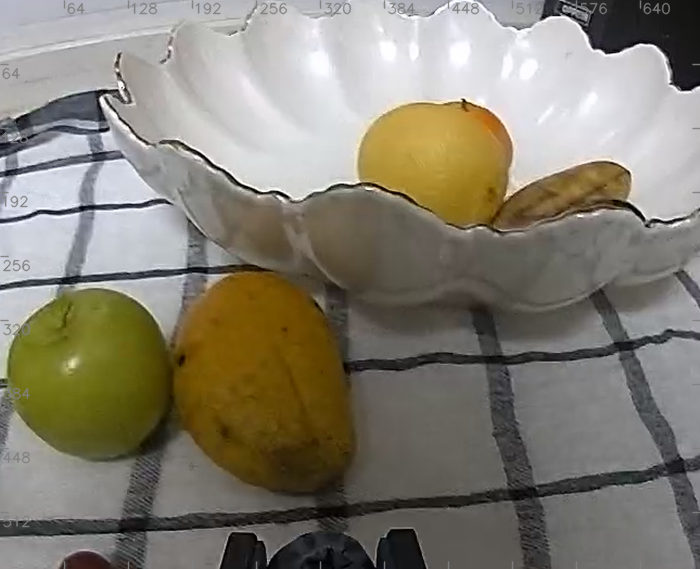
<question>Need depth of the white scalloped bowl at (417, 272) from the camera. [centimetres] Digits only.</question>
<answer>19.5</answer>
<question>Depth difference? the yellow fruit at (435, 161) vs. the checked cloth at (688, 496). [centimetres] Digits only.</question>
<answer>5.9</answer>
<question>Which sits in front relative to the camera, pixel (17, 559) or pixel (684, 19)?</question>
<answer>pixel (17, 559)</answer>
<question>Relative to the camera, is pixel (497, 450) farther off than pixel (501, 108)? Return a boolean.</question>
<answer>false</answer>
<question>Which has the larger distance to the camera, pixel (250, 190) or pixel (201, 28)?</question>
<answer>pixel (201, 28)</answer>
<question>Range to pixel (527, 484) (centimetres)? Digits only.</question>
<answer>18.2</answer>
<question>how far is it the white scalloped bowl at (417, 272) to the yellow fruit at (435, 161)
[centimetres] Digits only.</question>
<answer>5.9</answer>
